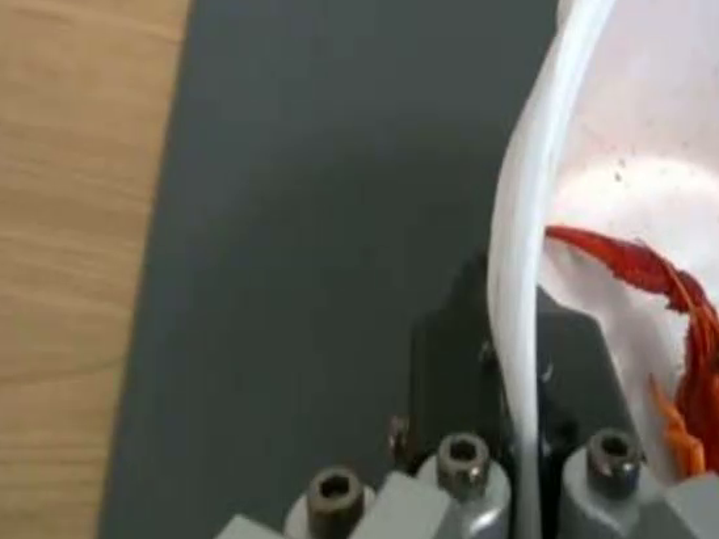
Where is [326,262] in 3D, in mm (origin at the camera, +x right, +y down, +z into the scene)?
(-11, -2, 237)

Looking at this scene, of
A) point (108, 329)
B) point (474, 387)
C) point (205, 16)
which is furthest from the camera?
point (205, 16)

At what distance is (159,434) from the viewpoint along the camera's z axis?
204 mm

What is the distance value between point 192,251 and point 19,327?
0.183 ft

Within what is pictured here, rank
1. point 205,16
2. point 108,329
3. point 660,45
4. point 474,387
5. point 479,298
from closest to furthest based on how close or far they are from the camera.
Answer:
point 474,387
point 479,298
point 660,45
point 108,329
point 205,16

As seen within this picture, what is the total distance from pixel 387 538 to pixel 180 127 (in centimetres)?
19.7

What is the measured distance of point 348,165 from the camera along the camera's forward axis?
0.26 m

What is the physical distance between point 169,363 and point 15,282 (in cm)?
5.5

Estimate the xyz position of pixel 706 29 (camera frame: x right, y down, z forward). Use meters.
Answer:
(0.106, -0.055, 0.184)

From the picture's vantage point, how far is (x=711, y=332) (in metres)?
0.19

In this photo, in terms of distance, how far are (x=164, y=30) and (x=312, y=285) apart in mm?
109

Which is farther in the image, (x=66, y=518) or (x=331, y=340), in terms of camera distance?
(x=331, y=340)

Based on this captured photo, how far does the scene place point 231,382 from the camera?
8.44 inches

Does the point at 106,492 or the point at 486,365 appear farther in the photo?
the point at 106,492

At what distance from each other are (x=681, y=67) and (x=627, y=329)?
6.5 centimetres

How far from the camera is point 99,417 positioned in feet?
0.68

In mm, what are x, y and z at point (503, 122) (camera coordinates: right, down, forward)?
(64, -49, 279)

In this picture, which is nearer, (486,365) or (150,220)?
(486,365)

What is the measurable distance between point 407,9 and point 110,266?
0.514 ft

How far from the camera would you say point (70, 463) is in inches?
7.87

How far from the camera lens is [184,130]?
0.828 ft

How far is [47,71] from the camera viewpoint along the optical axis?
25.9 centimetres

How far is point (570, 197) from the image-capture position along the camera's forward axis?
8.00 inches
